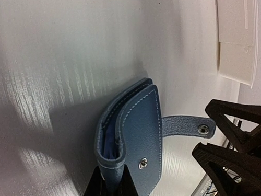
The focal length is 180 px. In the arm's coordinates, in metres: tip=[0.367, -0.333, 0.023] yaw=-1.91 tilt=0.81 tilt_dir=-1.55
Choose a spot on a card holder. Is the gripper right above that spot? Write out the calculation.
Card holder: at (141, 132)
Going straight down, the gripper lands at: (94, 164)
Gap right in the image ≈ 0.028 m
Gap up in the image ≈ 0.018 m
Image right, in the arm's axes = (cos(yaw), sin(yaw)) = (cos(-1.91), sin(-1.91)) = (-0.333, -0.943)
Image up, in the arm's axes = (-sin(yaw), cos(yaw)) = (0.943, -0.333)
Move = gap right * image right + gap up * image up = 0.028 * (-0.333, -0.943) + 0.018 * (0.943, -0.333) = (0.008, -0.032) m
New position = tip + move = (0.367, -0.333) + (0.008, -0.032) = (0.375, -0.365) m
Length of the move = sqrt(0.008^2 + (-0.032)^2) = 0.033 m
Lined up (within 0.02 m)? 0.033 >= 0.02, so no
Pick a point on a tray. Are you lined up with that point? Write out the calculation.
Tray: at (235, 22)
Going straight down, the gripper lands at: (94, 164)
Gap right in the image ≈ 0.225 m
Gap up in the image ≈ 0.117 m
Image right, in the arm's axes = (cos(yaw), sin(yaw)) = (cos(-1.91), sin(-1.91)) = (-0.333, -0.943)
Image up, in the arm's axes = (-sin(yaw), cos(yaw)) = (0.943, -0.333)
Move = gap right * image right + gap up * image up = 0.225 * (-0.333, -0.943) + 0.117 * (0.943, -0.333) = (0.035, -0.251) m
New position = tip + move = (0.367, -0.333) + (0.035, -0.251) = (0.402, -0.584) m
Length of the move = sqrt(0.035^2 + (-0.251)^2) = 0.253 m
Lined up (within 0.02 m)? 0.253 >= 0.02, so no
